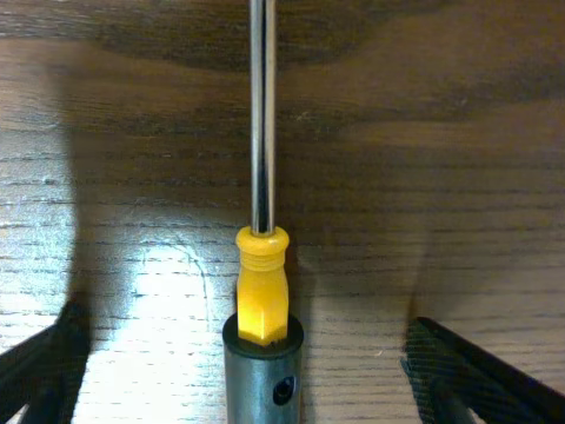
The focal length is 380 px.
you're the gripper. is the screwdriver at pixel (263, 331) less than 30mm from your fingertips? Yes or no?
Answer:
Yes.
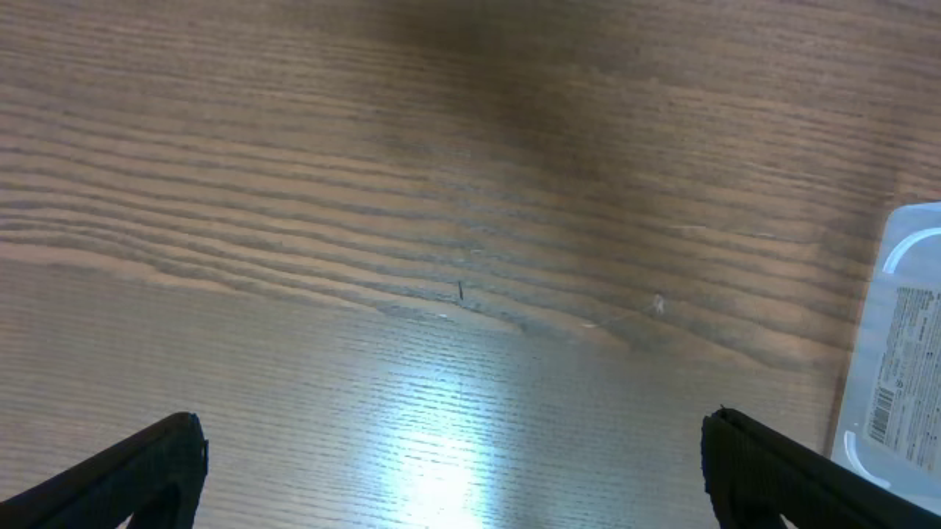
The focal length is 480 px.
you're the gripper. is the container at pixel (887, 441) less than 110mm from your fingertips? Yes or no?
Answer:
No.
